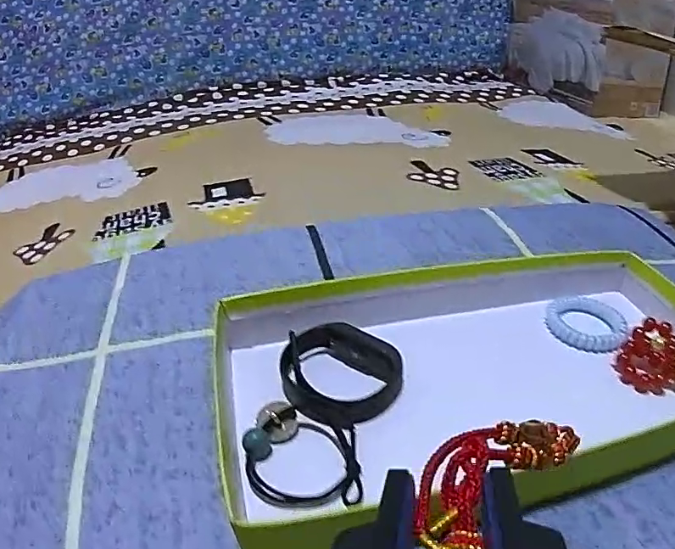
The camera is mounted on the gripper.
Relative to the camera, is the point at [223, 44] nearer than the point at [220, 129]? Nope.
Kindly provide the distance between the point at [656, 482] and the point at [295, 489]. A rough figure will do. About 17 cm.
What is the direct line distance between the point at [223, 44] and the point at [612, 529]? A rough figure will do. About 135 cm.
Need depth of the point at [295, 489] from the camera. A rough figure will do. About 21 cm.
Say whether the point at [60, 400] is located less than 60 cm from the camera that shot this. Yep.
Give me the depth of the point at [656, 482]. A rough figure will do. About 19 cm.
